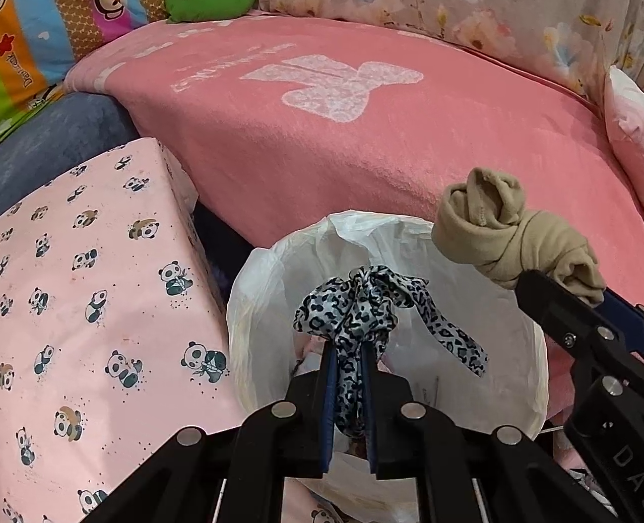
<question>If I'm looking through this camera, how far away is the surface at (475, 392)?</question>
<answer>27.3 cm</answer>
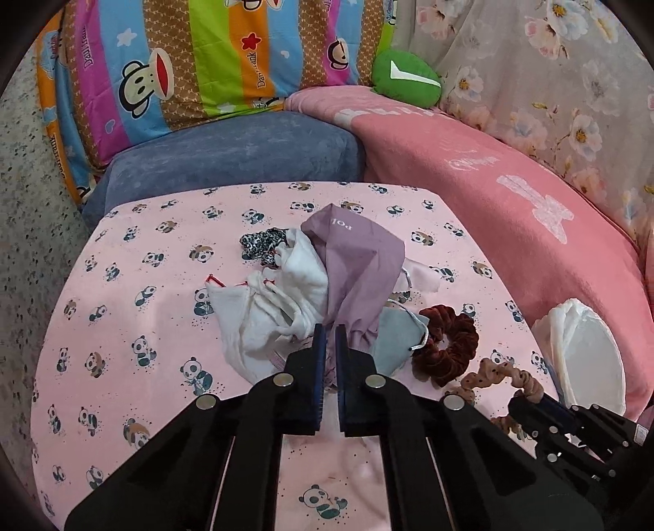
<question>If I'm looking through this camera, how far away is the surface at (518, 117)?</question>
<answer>68.6 cm</answer>
